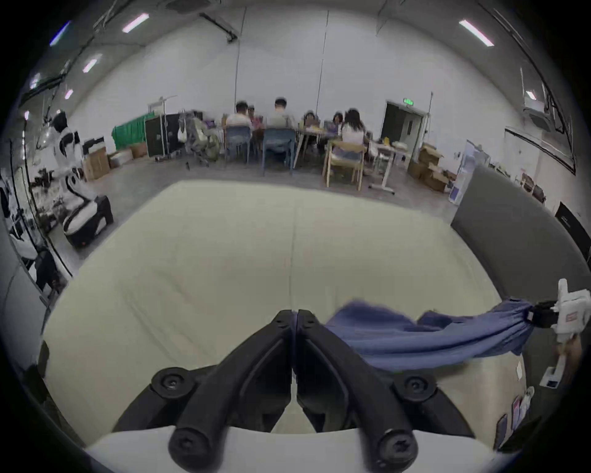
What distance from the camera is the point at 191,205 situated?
0.787 metres

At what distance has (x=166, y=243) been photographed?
54.4cm

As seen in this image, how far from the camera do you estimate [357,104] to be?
4.030 metres

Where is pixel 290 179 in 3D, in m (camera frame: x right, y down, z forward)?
(-0.090, -0.899, 2.630)

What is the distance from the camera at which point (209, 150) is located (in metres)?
3.103

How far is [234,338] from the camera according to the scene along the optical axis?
1.096ft

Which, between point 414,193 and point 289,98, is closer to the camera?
point 414,193

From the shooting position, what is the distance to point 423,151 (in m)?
4.196

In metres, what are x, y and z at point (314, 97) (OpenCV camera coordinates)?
(0.545, -4.131, 4.064)

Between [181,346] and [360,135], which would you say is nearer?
[181,346]

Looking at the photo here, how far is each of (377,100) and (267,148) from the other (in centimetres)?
415.7

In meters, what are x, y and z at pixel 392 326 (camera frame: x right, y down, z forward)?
(0.250, 0.230, 0.371)

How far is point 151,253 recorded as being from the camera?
1.624 feet

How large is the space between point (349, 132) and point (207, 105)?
5.253m

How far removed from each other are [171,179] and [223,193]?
8.030ft

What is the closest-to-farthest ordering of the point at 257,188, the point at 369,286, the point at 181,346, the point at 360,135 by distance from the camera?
the point at 181,346 → the point at 369,286 → the point at 257,188 → the point at 360,135

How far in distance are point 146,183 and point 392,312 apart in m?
3.779

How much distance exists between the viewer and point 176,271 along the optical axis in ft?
1.488

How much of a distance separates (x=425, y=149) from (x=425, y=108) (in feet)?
4.957

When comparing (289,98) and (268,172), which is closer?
(268,172)

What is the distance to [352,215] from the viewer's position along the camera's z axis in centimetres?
83.6

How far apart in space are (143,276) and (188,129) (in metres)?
3.207

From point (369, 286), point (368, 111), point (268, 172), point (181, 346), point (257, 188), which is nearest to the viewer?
point (181, 346)
